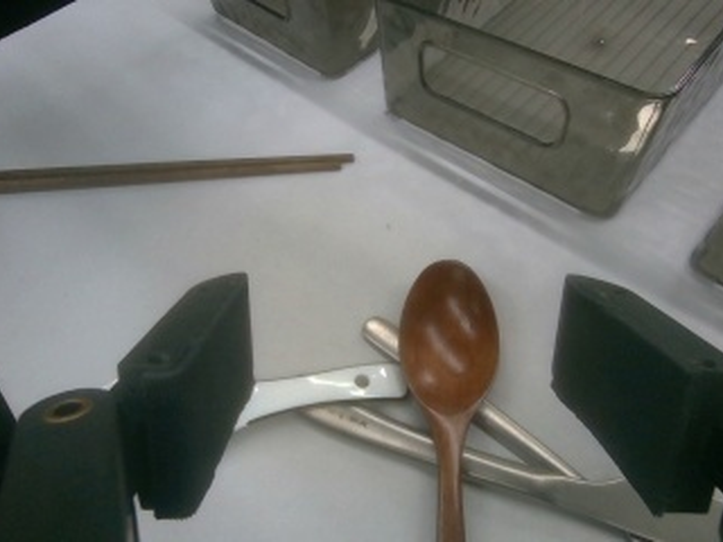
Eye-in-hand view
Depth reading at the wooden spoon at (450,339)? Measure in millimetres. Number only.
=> 198
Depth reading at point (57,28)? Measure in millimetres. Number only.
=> 418
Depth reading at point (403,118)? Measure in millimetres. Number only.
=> 304
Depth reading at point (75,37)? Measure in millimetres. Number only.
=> 407
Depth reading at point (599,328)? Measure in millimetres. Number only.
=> 86
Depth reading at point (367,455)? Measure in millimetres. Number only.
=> 200
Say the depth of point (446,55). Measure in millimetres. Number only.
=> 240
